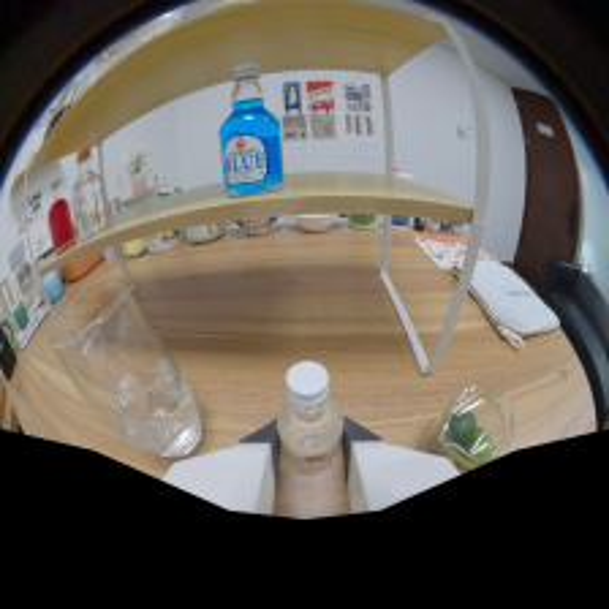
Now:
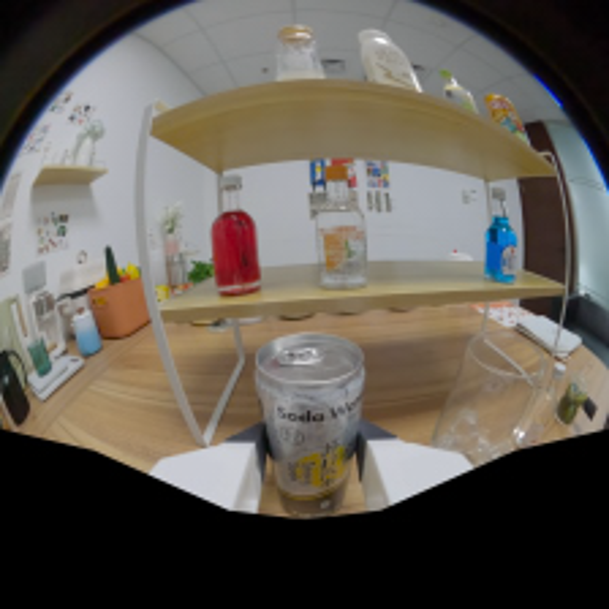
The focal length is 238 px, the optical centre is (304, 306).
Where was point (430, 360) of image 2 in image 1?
[283, 292]
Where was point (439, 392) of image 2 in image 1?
[252, 333]
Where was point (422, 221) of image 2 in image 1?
[408, 147]
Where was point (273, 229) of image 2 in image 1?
hidden
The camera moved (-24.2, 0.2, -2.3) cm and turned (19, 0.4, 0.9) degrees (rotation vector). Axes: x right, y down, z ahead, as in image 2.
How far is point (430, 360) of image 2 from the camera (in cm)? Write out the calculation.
Match in image 1: (283, 292)
Lens distortion: too large to triangulate
Depth by eye ≈ 34.9 cm
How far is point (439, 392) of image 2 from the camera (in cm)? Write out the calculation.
Match in image 1: (252, 333)
Lens distortion: too large to triangulate
Depth by eye ≈ 26.8 cm
